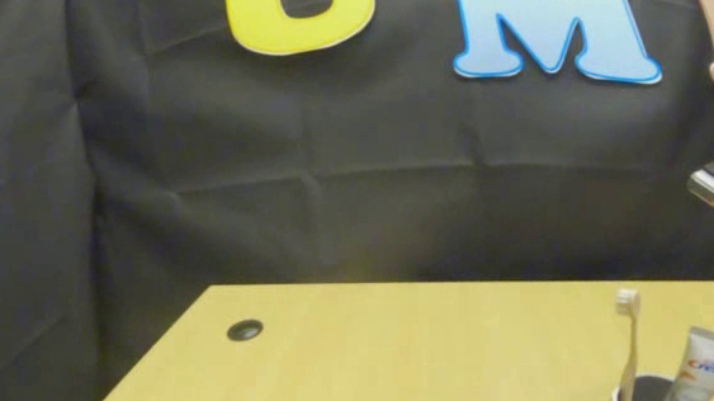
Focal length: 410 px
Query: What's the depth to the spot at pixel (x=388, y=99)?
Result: I'd estimate 0.713 m.
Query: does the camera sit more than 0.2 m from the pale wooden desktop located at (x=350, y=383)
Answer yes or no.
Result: yes
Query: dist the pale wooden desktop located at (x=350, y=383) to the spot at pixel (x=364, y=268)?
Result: roughly 0.390 m
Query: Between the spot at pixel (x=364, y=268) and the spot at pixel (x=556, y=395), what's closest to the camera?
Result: The spot at pixel (x=556, y=395) is closest.
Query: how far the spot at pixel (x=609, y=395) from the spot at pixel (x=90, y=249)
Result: Somewhere around 1.052 m.
